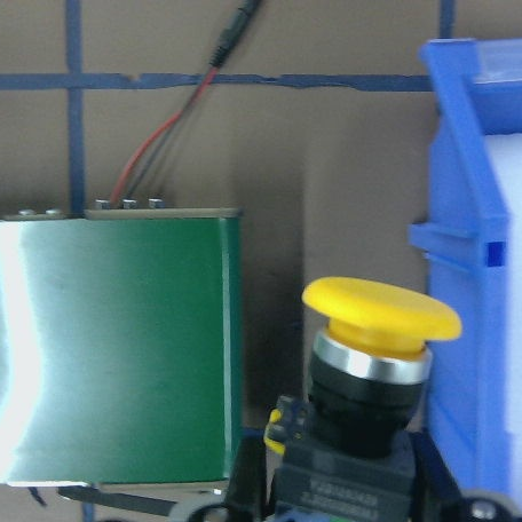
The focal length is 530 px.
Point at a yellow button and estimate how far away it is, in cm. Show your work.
Position in the image: (380, 319)
Endpoints: (305, 302), (456, 337)
Size in pixels = sqrt((456 - 305)^2 + (337 - 302)^2) = 155 px
Actual size: about 4.0 cm
Distance from the camera = focal length * actual size / size in pixels = 530 * 4.0 / 155 = 13.7 cm
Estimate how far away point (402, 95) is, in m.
0.342
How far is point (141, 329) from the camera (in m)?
0.294
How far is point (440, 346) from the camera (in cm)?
33.2
